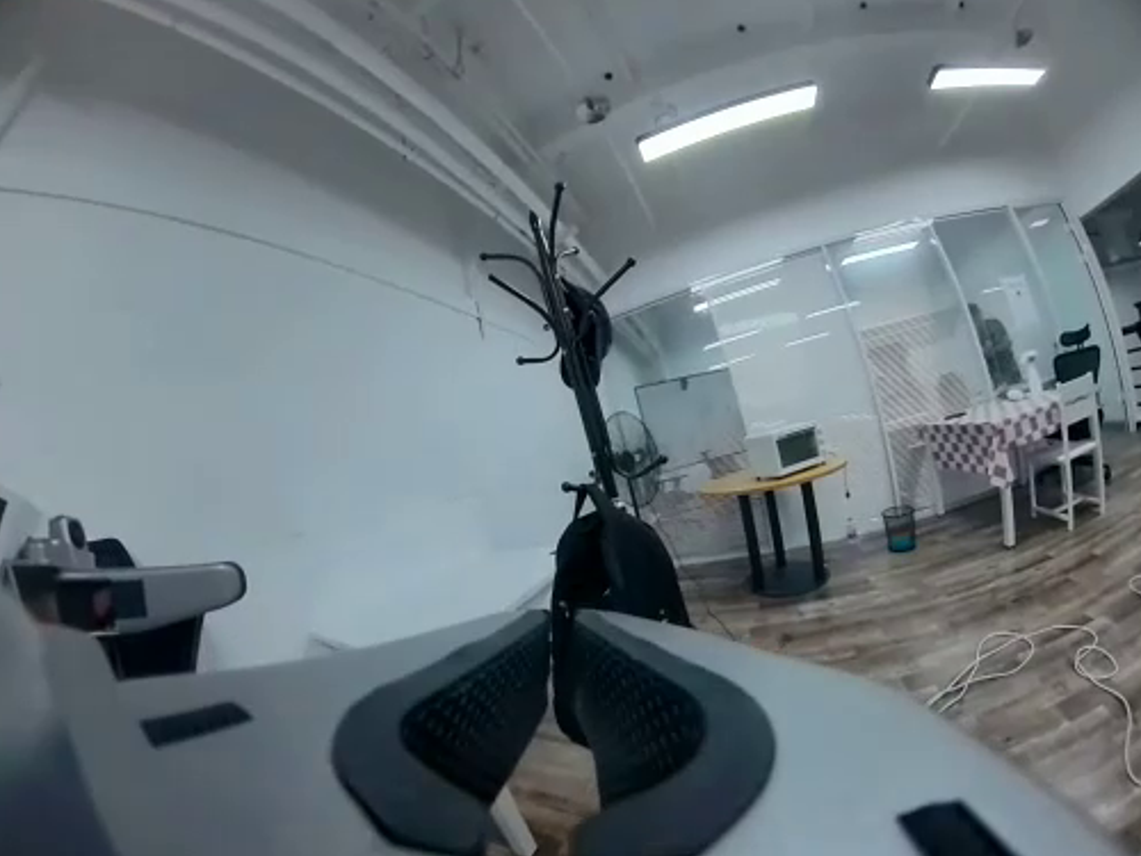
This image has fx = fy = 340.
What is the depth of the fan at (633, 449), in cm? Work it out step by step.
Physical size ≈ 78.6 cm
Endpoints: (615, 414), (656, 495)
Size in the image = sqrt((656 - 615)^2 + (495 - 414)^2) = 91 px
Distance = focal length * physical size / size in the image = 340 * 78.6 / 91 = 293.7 cm
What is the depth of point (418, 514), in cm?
137.6
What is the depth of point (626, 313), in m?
3.115
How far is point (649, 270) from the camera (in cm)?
294.5
